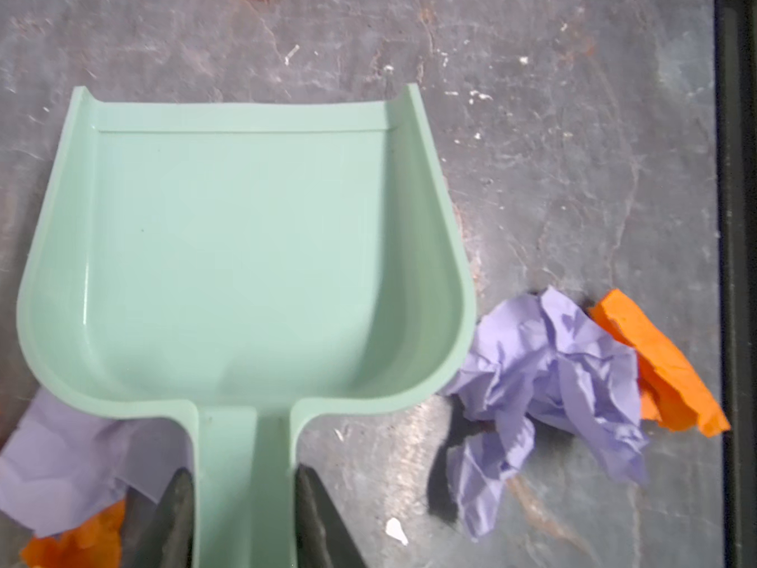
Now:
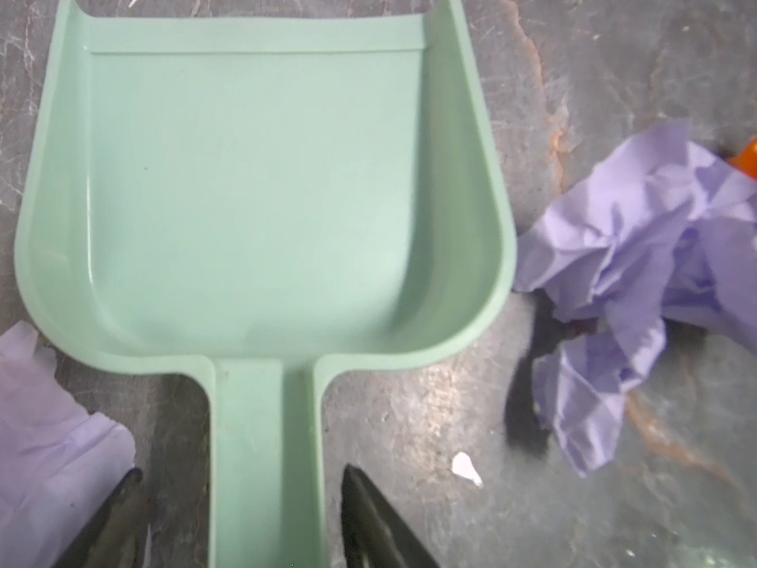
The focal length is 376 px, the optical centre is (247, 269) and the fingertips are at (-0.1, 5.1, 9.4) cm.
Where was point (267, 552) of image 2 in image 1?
out of view
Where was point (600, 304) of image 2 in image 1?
[492, 411]
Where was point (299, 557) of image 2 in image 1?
out of view
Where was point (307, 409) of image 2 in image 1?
[281, 453]
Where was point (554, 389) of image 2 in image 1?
[459, 473]
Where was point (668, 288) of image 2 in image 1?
[537, 403]
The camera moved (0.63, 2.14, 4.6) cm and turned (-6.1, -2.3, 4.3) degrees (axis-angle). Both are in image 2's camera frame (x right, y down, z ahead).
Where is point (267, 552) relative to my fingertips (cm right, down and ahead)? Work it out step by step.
In image 1: out of view, so can't triangulate
Depth by eye ≈ 8.4 cm
Right of the camera ≈ 0.5 cm
Down from the camera ≈ 5.9 cm
Offset = (right, down, depth) - fingertips = (0.5, 5.9, 8.4) - (-0.1, 5.1, 9.4) = (0.6, 0.8, -1.0) cm
Between the fingers? yes
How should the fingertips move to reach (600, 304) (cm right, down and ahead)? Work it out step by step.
In image 1: (492, 411)
Lens distortion: small
Corrected for the turn = (492, 411) rotated by (6.1, 2.3, -4.3) degrees = (514, 351)
Disparity in x = 514 - 600 = -86 px
Pixels from centre = 514 - 247 = 267 px
Depth = (focal length * move right - pixels from centre * move ahead) / disparity = (376 * 0.63 - 267 * 4.6) / (-86) = (236.88 - 1228.2) / (-86) = -991.32 / (-86) = 11.5 cm
Right of the camera = (x - centre x) * depth / focal length = (600 - 247) * 11.5 / 376 = 10.8 cm
Down from the camera = (y - centre y) * depth / focal length = (304 - 269) * 11.5 / 376 = 1.1 cm
Offset = (right, down, depth) - fingertips = (10.8, 1.1, 11.5) - (-0.1, 5.1, 9.4) = (10.9, -4.0, 2.1) cm
Between the fingers? no
